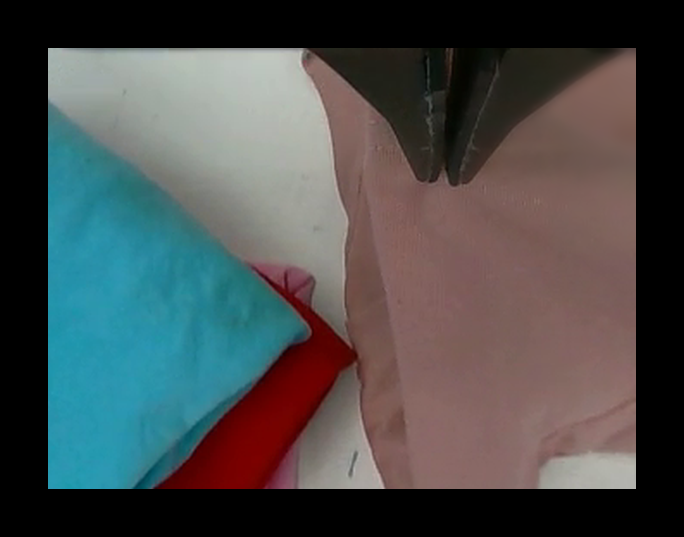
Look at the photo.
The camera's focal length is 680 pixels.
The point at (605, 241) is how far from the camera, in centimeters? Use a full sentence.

The point at (605, 241) appears at a camera distance of 29.3 centimetres.

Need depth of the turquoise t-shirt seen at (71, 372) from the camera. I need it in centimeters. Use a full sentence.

The photo places the turquoise t-shirt seen at (71, 372) at a depth of 24.9 centimetres.

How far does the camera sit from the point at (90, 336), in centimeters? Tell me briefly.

The point at (90, 336) sits 24.9 centimetres from the camera.

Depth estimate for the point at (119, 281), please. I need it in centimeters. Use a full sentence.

The point at (119, 281) has a depth from the camera of 25.0 centimetres.

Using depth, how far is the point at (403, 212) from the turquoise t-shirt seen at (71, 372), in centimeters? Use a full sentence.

The distance separating the point at (403, 212) and the turquoise t-shirt seen at (71, 372) is roughly 15.3 centimetres.

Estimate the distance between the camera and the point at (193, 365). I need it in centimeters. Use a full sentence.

The point at (193, 365) appears at a camera distance of 24.6 centimetres.

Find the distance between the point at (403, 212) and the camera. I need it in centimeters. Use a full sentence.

In camera coordinates, the point at (403, 212) has a depth of 31.4 centimetres.

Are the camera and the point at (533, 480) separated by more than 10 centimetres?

Yes.

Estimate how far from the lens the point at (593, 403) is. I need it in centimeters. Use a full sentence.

Looking through the camera, the point at (593, 403) is about 28.8 centimetres away.

